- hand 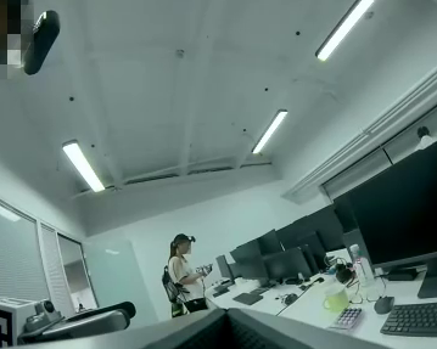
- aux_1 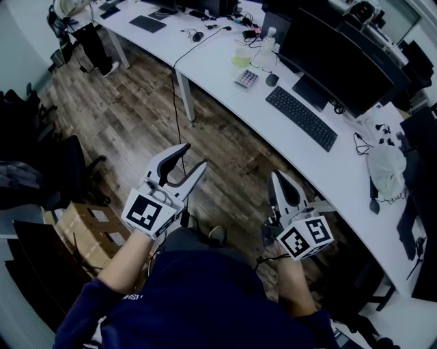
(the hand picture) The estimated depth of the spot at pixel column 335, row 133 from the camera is 3.40 meters.
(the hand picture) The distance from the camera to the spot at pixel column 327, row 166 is 3.56 meters.
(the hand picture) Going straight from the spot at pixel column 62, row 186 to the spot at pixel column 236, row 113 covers 3.49 meters.
